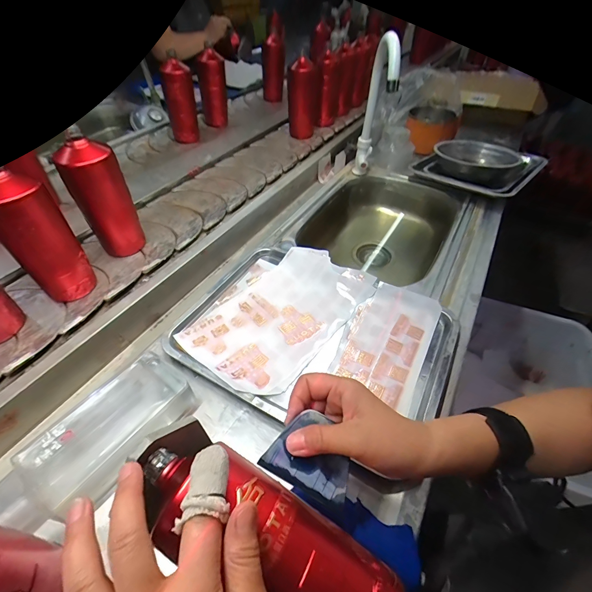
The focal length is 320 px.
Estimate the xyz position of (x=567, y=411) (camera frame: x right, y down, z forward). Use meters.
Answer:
(0.258, 0.111, 0.302)

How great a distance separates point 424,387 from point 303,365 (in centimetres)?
17.0

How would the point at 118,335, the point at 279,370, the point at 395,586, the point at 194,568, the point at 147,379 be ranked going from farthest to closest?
the point at 118,335 > the point at 279,370 > the point at 147,379 > the point at 395,586 > the point at 194,568

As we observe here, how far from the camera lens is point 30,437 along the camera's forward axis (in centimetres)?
42.3

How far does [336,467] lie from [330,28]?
179.2cm

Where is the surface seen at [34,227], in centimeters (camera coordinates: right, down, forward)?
(-35.6, -9.4, 43.1)

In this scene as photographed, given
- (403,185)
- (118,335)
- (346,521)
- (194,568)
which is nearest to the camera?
(194,568)

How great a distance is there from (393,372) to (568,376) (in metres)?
1.232

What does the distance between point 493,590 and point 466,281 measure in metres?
0.435

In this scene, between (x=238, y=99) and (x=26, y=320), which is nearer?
(x=26, y=320)

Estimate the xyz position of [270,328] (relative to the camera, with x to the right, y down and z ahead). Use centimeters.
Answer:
(-4.0, 5.2, 50.4)

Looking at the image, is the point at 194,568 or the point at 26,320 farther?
the point at 26,320

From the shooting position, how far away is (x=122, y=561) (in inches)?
6.75

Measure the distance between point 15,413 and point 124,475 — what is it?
31.4 cm

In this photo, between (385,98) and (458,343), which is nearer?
(458,343)

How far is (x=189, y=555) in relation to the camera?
7.19 inches

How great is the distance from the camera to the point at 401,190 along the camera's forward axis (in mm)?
888

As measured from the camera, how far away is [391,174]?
2.937 feet

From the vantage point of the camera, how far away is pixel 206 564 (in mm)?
182

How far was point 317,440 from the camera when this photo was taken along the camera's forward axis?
253 mm

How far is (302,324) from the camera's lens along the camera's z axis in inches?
20.16

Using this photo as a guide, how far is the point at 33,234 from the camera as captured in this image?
1.429 feet

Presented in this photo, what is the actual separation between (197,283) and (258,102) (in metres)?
0.944
